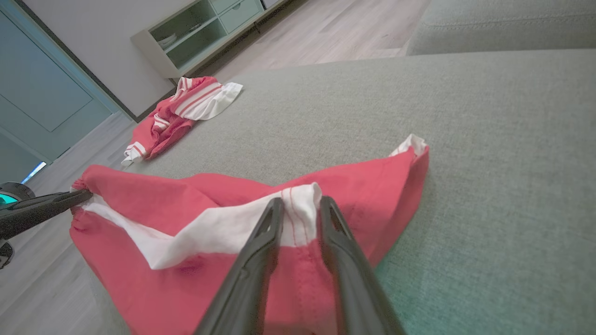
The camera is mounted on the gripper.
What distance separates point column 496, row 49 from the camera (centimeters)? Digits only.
35

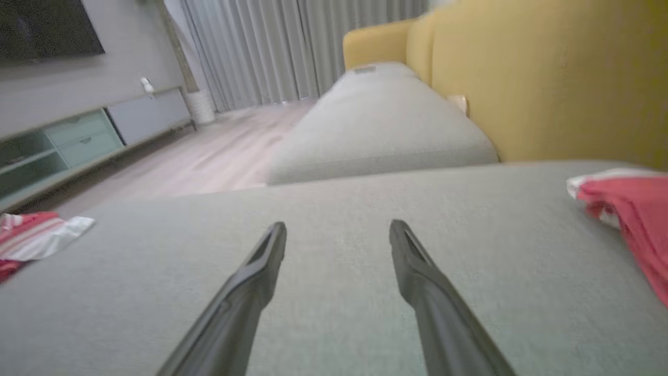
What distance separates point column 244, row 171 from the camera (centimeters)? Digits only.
162

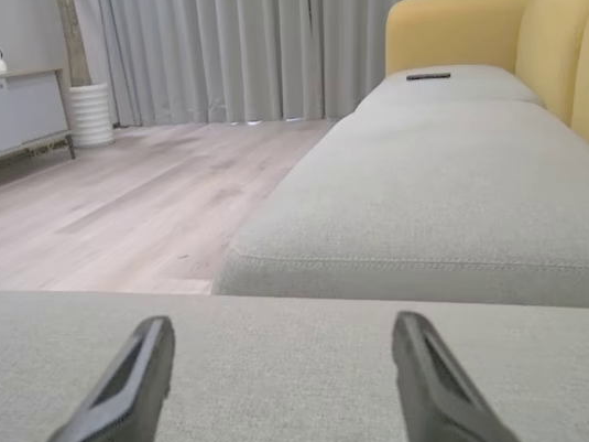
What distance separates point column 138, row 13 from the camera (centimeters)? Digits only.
408

